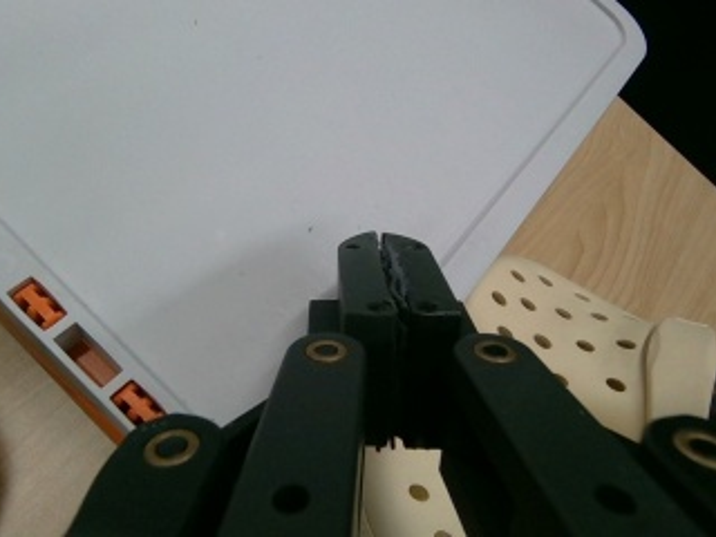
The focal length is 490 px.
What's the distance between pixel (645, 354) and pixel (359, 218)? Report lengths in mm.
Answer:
around 202 mm
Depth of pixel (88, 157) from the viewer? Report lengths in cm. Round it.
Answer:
around 11 cm
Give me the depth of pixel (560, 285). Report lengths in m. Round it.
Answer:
around 0.29 m
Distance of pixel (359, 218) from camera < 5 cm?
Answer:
no
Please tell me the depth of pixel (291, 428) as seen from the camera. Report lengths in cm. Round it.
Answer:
around 6 cm
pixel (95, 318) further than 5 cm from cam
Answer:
yes
